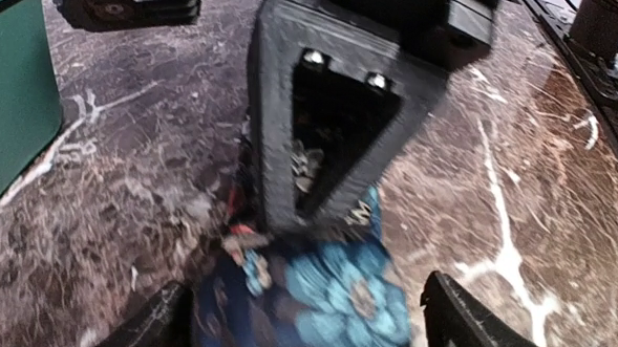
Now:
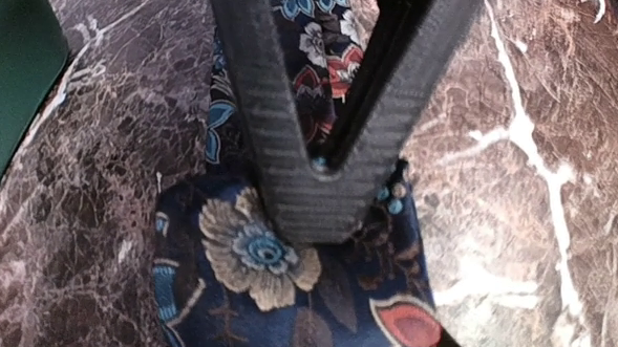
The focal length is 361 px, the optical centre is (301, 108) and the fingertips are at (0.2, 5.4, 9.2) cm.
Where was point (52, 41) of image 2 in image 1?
[48, 107]
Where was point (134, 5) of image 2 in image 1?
[135, 90]
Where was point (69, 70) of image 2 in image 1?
[60, 141]
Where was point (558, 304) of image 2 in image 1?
out of view
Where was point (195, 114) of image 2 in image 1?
[180, 217]
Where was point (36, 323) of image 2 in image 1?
out of view
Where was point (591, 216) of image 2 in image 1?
[575, 344]
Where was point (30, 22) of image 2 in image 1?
[29, 82]
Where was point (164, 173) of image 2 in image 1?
[140, 271]
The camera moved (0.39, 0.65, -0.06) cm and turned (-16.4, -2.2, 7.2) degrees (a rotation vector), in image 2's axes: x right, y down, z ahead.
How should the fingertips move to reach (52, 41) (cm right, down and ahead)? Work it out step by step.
Same point in image 1: (48, 107)
Lens distortion: too large to triangulate
Depth by eye ~ 14.8 cm
Right of the camera ~ -12.4 cm
Down from the camera ~ -3.3 cm
From the fingertips = (right, down, depth) - fingertips = (-12.4, -3.3, 14.8) - (0.2, 5.4, 9.2) = (-12.6, -8.7, 5.6) cm
Between the fingers? no
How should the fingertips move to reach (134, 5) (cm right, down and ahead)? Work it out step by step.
Same point in image 1: (135, 90)
Lens distortion: too large to triangulate
Depth by eye ~ 19.1 cm
Right of the camera ~ -9.8 cm
Down from the camera ~ -6.1 cm
From the fingertips = (right, down, depth) - fingertips = (-9.8, -6.1, 19.1) - (0.2, 5.4, 9.2) = (-10.0, -11.5, 9.9) cm
Between the fingers? no
